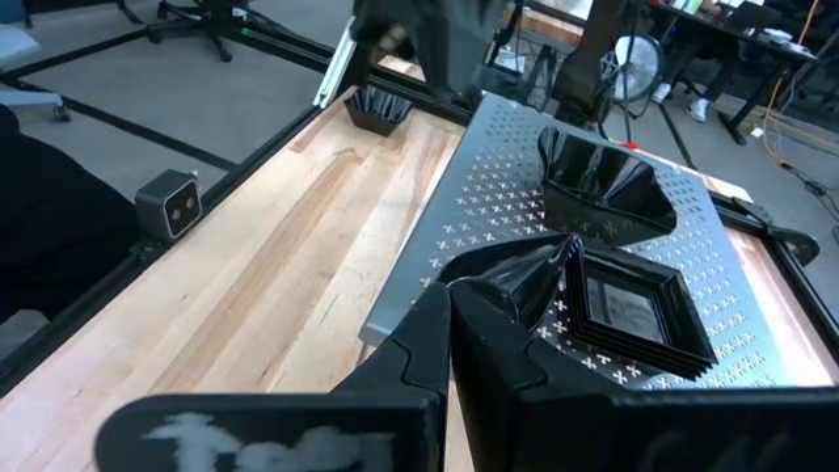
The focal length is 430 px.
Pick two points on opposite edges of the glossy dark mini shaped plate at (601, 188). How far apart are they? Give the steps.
Physical span ≈ 8.6 cm
Edge pixels: (542, 175), (675, 215)
Span in pixels = √((675 - 542)² + (215 - 175)²) = 139 px
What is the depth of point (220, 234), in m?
0.41
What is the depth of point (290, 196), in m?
0.47
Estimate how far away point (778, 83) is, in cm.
380.2
